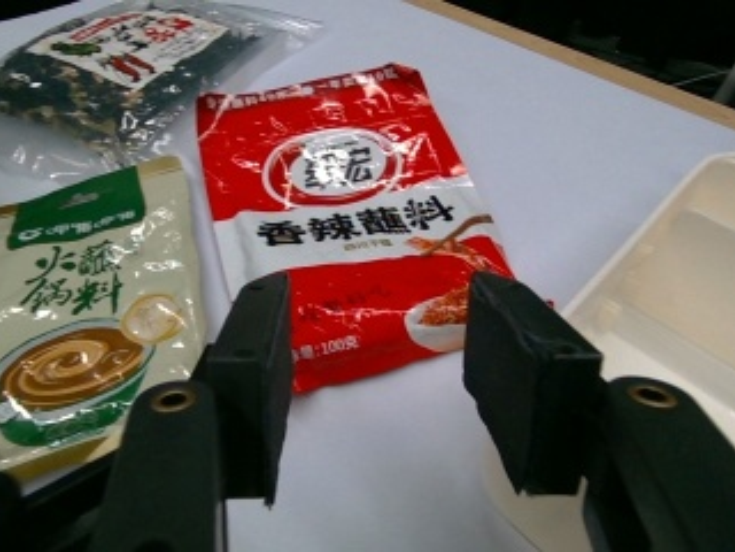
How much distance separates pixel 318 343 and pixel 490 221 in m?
0.129

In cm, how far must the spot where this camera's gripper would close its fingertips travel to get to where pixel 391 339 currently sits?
11.0

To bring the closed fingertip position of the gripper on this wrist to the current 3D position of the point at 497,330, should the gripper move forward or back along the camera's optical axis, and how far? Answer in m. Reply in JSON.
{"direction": "back", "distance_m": 0.027}

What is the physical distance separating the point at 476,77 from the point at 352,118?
0.142 metres

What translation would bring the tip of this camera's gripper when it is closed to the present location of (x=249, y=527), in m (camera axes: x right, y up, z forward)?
(-0.045, -0.086, 0.068)

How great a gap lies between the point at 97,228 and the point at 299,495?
0.182 m

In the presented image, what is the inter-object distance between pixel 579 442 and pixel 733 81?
69.32 inches

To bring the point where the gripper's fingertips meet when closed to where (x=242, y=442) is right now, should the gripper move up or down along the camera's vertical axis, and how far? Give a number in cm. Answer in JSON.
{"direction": "down", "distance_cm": 1.8}

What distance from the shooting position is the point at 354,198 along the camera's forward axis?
0.971 feet

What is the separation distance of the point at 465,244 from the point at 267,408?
20.4 cm

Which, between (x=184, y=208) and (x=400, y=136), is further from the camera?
(x=400, y=136)

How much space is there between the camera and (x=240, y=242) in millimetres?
266

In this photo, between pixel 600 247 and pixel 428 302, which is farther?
pixel 600 247

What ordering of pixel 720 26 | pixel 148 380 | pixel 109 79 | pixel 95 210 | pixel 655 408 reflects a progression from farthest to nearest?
1. pixel 720 26
2. pixel 109 79
3. pixel 95 210
4. pixel 148 380
5. pixel 655 408

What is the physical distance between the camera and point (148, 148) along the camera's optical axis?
309 mm

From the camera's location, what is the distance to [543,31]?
1800mm

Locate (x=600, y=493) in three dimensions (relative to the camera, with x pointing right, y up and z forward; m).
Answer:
(0.031, -0.029, 0.069)

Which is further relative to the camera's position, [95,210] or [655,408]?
[95,210]

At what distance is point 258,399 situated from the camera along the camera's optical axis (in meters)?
0.071

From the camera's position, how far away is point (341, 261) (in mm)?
250

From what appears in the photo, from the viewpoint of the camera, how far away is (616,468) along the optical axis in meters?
0.064

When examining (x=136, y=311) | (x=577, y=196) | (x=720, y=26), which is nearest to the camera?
(x=136, y=311)

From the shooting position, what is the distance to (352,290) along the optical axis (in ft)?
0.764

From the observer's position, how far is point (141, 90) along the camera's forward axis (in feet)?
1.105

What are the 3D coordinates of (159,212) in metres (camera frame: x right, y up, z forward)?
(-0.119, 0.036, 0.279)

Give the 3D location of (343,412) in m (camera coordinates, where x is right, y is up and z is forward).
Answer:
(-0.010, -0.058, 0.213)

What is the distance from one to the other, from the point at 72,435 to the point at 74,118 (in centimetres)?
22.4
